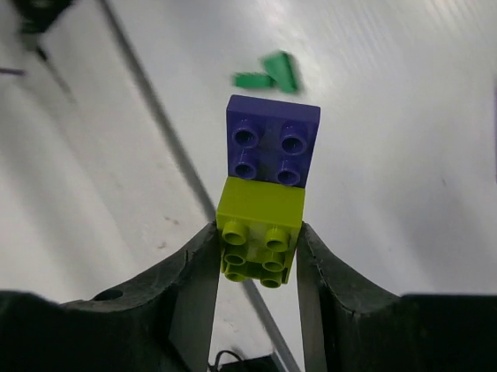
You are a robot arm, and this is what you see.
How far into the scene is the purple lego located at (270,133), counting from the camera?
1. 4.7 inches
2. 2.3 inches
1.

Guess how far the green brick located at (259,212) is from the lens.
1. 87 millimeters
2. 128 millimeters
2.

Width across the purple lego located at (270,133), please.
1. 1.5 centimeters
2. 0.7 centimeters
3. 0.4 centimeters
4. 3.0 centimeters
4.

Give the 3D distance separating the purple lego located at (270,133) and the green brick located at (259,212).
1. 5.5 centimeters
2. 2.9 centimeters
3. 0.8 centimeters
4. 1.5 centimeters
2.

